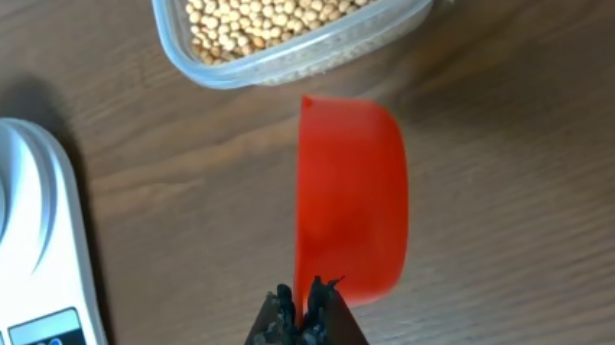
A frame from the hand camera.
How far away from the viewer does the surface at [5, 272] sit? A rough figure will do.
about 315 mm
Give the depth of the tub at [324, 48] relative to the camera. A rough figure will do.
about 224 mm
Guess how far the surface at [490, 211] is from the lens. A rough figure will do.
about 251 mm
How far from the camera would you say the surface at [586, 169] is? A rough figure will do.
about 238 mm
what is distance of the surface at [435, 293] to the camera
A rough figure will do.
about 255 mm
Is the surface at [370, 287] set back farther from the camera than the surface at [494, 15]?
no
